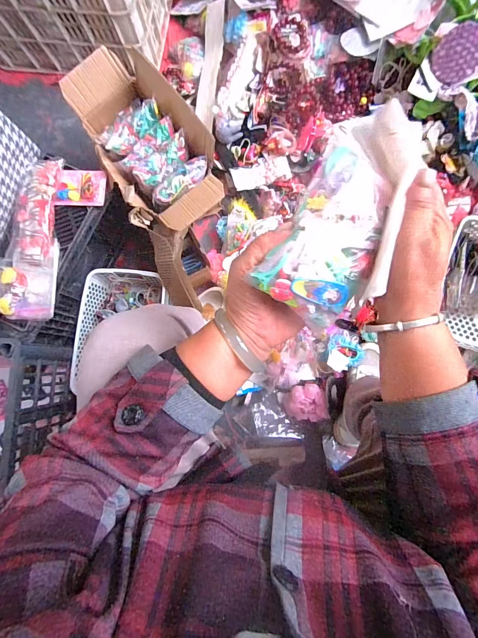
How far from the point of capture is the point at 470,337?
30.99 inches

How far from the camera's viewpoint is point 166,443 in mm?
289

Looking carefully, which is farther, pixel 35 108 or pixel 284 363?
pixel 35 108

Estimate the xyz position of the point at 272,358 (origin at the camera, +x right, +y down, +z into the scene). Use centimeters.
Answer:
(7.2, 8.4, 70.0)

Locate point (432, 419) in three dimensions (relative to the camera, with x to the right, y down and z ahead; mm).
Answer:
(157, 82, 264)

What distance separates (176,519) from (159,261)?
22.00 inches

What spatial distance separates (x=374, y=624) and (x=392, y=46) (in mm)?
1037

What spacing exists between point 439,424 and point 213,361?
0.634ft

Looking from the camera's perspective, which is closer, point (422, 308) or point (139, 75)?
point (422, 308)

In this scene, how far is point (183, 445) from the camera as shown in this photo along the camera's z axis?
1.007 ft

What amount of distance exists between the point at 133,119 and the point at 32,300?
42.8cm

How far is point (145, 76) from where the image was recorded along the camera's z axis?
660 millimetres

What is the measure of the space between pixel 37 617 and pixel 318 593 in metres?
0.16

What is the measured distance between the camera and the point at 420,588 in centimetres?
21.4

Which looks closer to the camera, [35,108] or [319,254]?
[319,254]

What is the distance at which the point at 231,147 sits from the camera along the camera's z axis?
84.6 centimetres

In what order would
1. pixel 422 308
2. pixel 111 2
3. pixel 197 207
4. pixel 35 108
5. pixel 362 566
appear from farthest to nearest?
pixel 35 108 > pixel 111 2 > pixel 197 207 > pixel 422 308 > pixel 362 566

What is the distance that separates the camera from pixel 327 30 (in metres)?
0.79

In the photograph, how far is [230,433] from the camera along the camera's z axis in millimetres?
796

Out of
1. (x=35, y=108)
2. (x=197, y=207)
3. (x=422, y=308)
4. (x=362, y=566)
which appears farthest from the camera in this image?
(x=35, y=108)

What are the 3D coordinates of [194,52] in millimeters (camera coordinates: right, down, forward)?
(-121, -722, 883)

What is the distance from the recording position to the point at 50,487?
245 millimetres

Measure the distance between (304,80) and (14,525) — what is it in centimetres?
96.2
